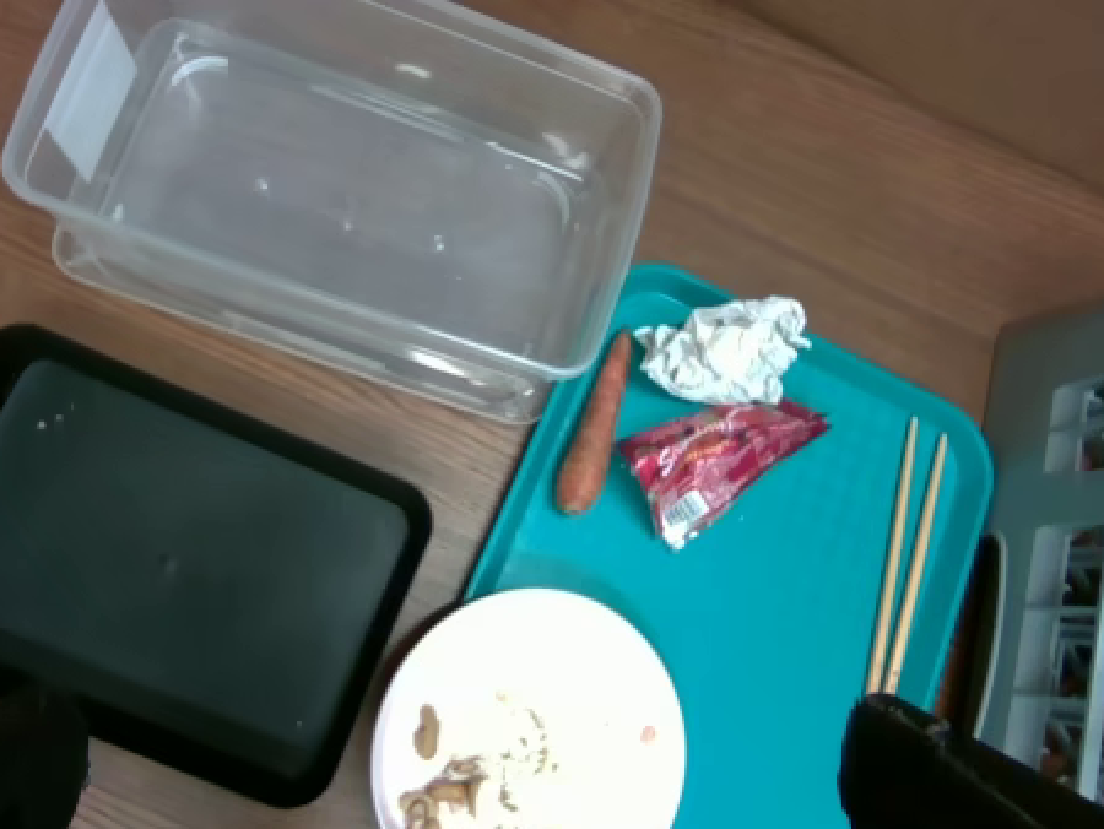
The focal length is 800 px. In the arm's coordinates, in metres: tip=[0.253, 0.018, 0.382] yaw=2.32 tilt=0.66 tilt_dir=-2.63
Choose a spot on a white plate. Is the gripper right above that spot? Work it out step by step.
White plate: pixel (538, 648)
Where the gripper would land: (346, 620)
Offset right in the picture ~ 0.115 m
Offset up in the picture ~ -0.016 m
Picture right, in the arm's axes = (cos(yaw), sin(yaw)) = (cos(2.32), sin(2.32)) = (-0.681, 0.732)
Picture up, in the arm's axes = (-sin(yaw), cos(yaw)) = (-0.732, -0.681)
Move = offset right * picture right + offset up * picture up = 0.115 * (-0.681, 0.732) + (-0.016) * (-0.732, -0.681) = (-0.067, 0.095) m
New position = tip + move = (0.253, 0.018) + (-0.067, 0.095) = (0.186, 0.113) m
Length of the move = sqrt((-0.067)**2 + 0.095**2) = 0.116 m
Lined up (within 0.02 m)? 0.116 >= 0.02, so no
